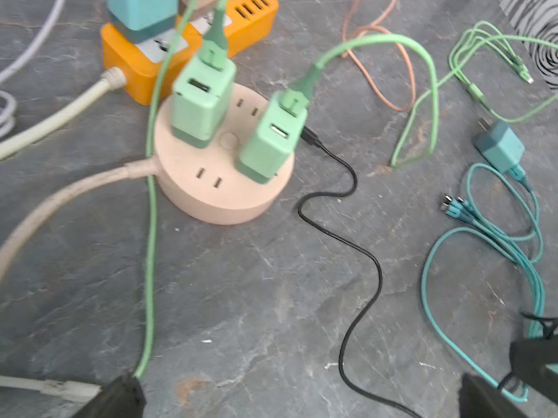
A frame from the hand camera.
Q1. Could a small leftward step, from the camera's view, help line the gripper up with the orange power strip at (248, 15)?
A1. yes

Q2. With a left-right mirroring error, which side of the gripper would the orange power strip at (248, 15) show up on in the camera image, left or right?
A2. right

Q3. If a sheet slid horizontally across the camera's lens and covered the round pink socket hub at (217, 196) before the teal charger at (498, 147), which side did it come in from, right or left?
A3. left

Q4. Suppose the teal charger at (498, 147) and the round pink socket hub at (217, 196) trade spots. Would the teal charger at (498, 147) then be the one farther right in the image?
A4. no

